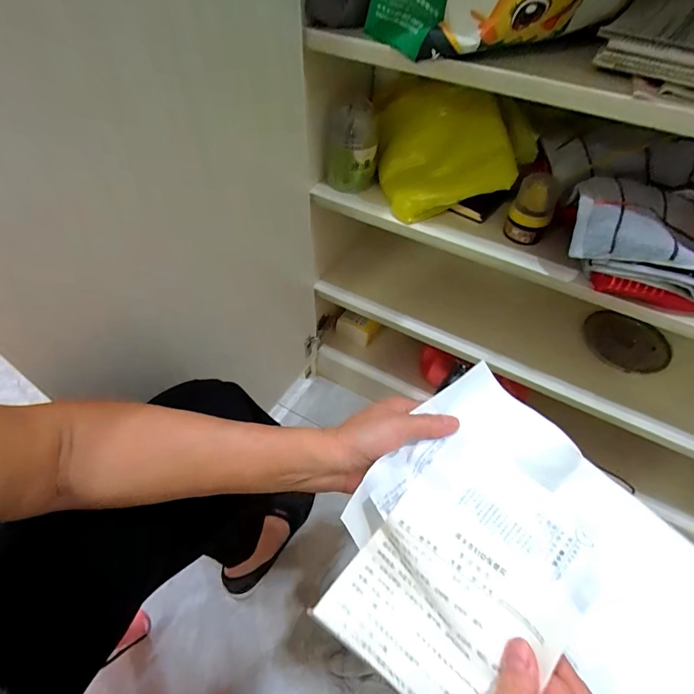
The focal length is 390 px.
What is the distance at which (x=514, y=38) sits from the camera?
0.395 m

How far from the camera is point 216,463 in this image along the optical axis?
1.072 feet

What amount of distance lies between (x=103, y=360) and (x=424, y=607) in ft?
2.408

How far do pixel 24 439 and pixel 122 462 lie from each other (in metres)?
0.068

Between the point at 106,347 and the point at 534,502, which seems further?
the point at 106,347

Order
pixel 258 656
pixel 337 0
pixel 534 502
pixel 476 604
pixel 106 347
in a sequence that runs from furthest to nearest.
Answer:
pixel 106 347, pixel 258 656, pixel 337 0, pixel 534 502, pixel 476 604

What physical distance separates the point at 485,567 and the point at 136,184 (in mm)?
533

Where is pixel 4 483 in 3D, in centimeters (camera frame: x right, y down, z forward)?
(-24.2, 9.7, 27.9)

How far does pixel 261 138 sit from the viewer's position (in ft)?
1.341

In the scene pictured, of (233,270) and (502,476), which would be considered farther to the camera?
(233,270)

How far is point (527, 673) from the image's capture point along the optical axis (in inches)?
9.49

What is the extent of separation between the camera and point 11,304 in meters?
0.648

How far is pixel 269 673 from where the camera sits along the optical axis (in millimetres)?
653

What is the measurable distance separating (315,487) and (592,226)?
421 mm

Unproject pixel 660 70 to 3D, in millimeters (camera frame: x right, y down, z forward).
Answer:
(293, -258, 369)

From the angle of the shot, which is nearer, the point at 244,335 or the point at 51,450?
the point at 51,450

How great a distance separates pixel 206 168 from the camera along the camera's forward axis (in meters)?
0.441

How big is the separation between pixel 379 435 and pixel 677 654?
0.823 feet

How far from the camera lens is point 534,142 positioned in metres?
0.542

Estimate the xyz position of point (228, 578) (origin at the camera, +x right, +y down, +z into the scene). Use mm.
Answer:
(-202, 394, 672)

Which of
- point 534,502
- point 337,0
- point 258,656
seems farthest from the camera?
point 258,656

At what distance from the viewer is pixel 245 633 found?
68.3 centimetres

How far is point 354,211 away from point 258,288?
25.4cm
